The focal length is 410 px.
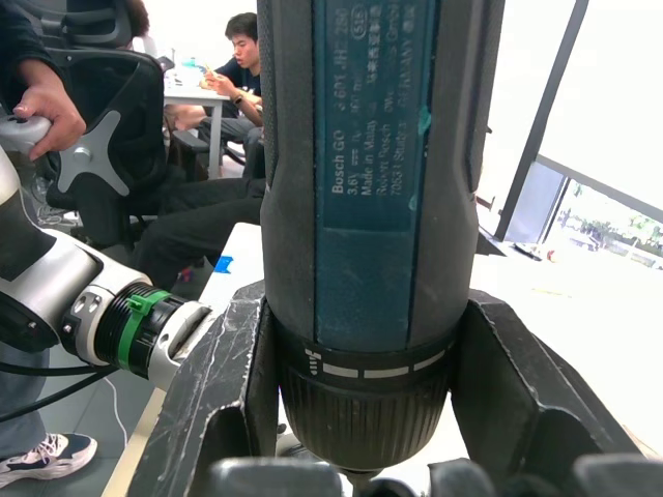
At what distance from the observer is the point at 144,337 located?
249 mm

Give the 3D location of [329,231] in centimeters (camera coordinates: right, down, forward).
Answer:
(0.0, -0.2, 6.2)

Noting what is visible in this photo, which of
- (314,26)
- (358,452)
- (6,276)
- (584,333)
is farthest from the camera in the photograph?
(584,333)

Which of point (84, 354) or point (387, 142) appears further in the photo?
point (84, 354)

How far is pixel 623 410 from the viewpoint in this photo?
13.96 inches

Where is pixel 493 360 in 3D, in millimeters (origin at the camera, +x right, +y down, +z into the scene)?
(27, 19, 67)

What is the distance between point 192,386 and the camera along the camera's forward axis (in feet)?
0.198

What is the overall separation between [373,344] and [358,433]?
0.024 metres

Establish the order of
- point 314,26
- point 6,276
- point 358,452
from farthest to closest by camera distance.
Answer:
point 6,276, point 358,452, point 314,26

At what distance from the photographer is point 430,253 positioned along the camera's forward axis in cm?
6.2

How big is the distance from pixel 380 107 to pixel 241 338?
4.2 cm

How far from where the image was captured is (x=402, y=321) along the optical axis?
6.5 centimetres

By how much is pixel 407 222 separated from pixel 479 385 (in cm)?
3.5

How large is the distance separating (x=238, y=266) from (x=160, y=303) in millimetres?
245

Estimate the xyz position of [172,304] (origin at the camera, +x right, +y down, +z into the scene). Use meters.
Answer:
(-0.104, 0.039, 0.262)

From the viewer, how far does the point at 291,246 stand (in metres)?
0.066

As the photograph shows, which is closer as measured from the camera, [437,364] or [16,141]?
[437,364]

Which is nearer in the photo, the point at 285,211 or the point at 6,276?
the point at 285,211

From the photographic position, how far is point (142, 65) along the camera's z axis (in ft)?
3.777

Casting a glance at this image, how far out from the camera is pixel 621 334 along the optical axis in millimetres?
477

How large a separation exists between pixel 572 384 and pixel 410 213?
36 millimetres

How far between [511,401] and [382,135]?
0.045 metres

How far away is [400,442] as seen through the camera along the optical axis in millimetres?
82
